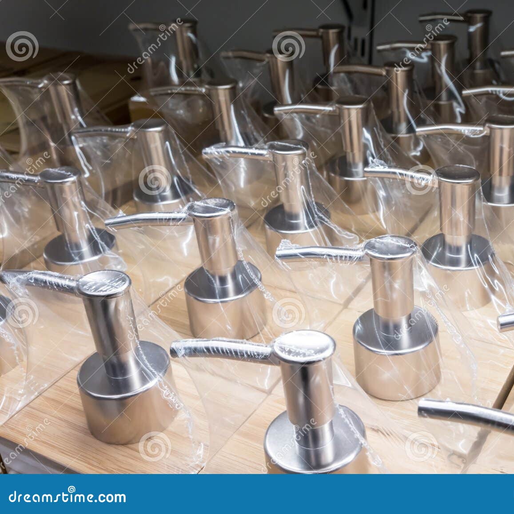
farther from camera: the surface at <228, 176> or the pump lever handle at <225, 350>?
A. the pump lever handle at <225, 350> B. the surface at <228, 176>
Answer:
B
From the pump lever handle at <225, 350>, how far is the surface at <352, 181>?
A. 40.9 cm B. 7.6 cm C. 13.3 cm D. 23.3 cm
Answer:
D
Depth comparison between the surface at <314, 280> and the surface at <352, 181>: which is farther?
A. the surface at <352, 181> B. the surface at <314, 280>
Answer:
A
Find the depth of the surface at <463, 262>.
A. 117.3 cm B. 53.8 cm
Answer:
B
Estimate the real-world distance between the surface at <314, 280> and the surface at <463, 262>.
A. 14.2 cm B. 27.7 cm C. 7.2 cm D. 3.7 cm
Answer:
C
